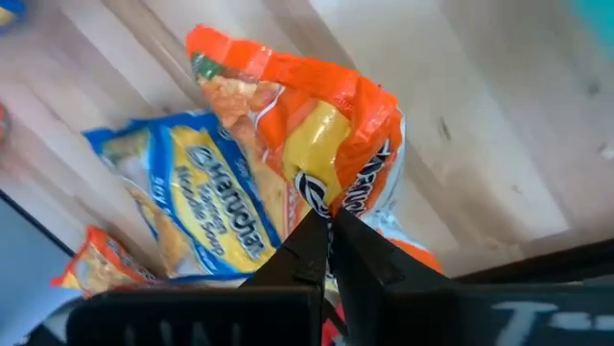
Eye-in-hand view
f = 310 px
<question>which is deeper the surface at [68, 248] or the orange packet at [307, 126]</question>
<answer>surface at [68, 248]</answer>
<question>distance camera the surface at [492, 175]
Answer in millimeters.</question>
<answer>164</answer>
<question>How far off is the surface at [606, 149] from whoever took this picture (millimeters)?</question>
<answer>141</answer>
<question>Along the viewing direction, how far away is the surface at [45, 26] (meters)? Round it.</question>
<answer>0.21</answer>
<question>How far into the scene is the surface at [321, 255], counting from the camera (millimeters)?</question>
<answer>72</answer>
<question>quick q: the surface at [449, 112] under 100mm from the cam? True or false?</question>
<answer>False</answer>
